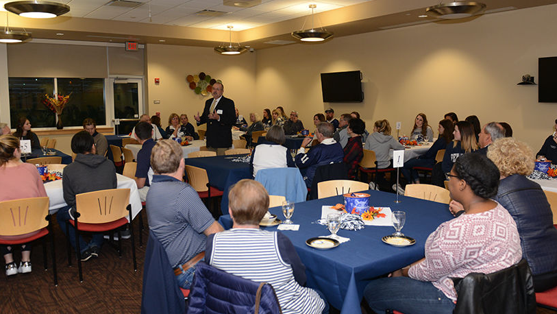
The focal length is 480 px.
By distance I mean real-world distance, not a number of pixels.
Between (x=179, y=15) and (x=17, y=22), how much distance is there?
3.19 metres

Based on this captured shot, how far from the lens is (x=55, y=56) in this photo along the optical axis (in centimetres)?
1165

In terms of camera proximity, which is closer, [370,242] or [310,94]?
[370,242]

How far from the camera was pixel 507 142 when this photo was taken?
3.08 meters

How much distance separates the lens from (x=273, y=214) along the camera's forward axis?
10.6 feet

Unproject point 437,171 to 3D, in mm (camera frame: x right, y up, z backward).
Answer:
(2132, -200, -6477)

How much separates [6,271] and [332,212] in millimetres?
3084

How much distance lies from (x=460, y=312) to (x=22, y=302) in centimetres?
336

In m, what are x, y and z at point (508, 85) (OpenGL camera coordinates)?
(4.03, 1.25, -8.54)

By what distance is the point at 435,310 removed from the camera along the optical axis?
7.72 feet

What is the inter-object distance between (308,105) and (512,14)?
561 centimetres

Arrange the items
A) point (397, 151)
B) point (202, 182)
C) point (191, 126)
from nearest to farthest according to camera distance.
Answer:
point (397, 151)
point (202, 182)
point (191, 126)

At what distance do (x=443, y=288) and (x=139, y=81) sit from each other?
11.9 m

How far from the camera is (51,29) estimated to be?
32.1 ft

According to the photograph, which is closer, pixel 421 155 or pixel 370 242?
pixel 370 242

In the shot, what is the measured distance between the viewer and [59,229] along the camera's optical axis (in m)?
5.97

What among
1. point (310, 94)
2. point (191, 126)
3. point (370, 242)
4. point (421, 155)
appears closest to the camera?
point (370, 242)

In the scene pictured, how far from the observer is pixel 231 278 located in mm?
1948

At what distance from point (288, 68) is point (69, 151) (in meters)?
6.17

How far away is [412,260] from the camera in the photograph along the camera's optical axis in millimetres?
2642

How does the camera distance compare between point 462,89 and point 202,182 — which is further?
point 462,89

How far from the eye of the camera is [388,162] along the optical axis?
7807 millimetres

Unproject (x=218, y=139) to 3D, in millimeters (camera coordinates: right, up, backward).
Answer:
(-977, 285, -7795)
